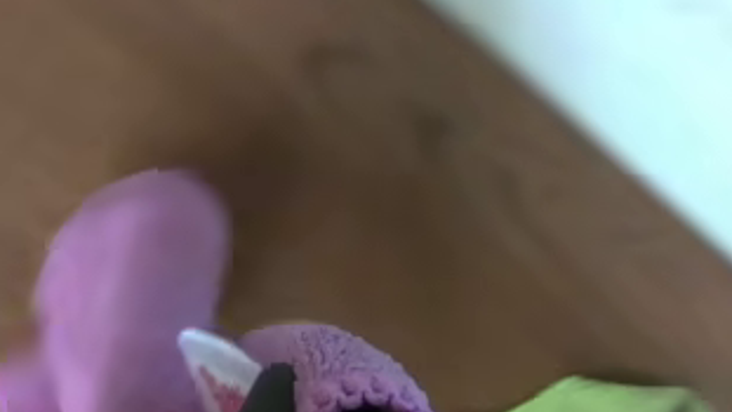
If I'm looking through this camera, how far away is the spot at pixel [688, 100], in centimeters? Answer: The depth is 55.9 centimeters.
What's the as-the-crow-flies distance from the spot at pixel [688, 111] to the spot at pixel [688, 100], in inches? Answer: About 0.5 inches, straight-line.
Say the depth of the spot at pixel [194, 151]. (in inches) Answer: Estimated at 16.9 inches.
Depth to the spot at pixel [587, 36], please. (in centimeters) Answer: Looks like 53.7 centimeters.
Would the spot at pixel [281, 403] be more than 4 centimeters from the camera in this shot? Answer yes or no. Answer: Yes.
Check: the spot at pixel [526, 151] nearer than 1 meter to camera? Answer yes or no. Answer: Yes.
